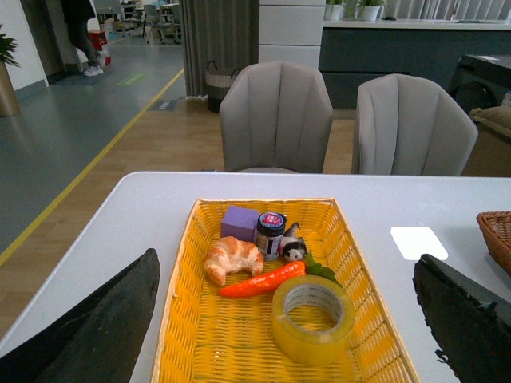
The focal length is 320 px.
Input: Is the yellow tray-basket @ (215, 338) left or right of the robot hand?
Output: left
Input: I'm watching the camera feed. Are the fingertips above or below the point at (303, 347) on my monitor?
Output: above
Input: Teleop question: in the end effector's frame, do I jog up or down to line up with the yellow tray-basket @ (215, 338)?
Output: down
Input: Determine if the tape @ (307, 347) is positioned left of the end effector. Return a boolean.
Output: false
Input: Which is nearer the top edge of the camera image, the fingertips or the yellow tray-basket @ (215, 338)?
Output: the fingertips
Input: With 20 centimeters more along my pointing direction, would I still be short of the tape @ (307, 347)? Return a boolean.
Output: false
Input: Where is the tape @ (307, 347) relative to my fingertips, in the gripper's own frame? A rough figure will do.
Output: right: 6 centimeters, down: 28 centimeters, forward: 16 centimeters
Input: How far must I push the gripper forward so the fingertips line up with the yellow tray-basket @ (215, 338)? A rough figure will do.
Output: 20 centimeters
